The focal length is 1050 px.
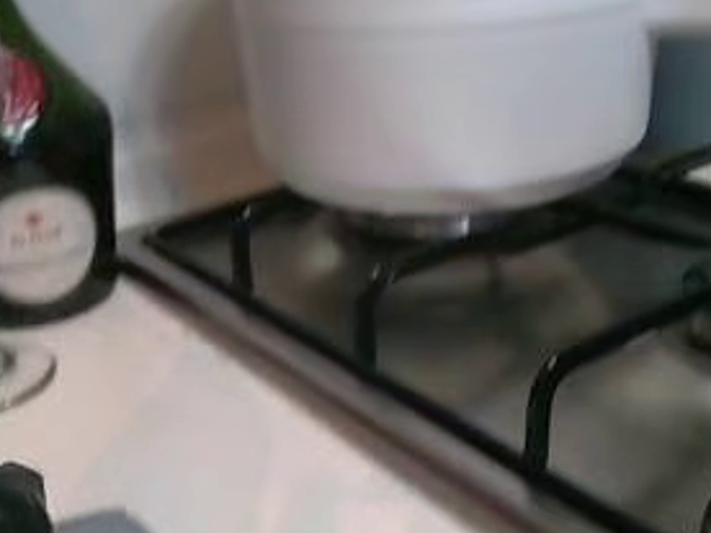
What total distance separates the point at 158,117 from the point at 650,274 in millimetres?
272

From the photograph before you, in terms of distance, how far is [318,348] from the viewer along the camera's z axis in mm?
431

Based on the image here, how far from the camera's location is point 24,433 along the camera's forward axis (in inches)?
16.47

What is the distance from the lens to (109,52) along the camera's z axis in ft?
1.831

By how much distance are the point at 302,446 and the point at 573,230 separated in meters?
0.191

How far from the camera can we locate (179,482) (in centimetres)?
37.8

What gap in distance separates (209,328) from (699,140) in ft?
1.077

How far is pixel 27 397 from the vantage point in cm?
44.1

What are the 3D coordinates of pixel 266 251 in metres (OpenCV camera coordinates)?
(-0.045, -0.006, 0.525)

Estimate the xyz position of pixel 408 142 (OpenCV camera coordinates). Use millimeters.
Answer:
(20, -48, 431)

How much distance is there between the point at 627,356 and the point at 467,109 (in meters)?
0.114

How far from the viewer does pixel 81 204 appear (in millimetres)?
478

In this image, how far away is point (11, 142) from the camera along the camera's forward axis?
451 millimetres

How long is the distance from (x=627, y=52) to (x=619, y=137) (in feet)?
0.118

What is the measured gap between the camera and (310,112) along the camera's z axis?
0.448 metres

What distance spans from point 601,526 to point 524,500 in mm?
25

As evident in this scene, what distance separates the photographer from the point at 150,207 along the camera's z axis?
584 millimetres

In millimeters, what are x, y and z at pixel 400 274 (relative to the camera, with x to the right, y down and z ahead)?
(18, 5, 456)
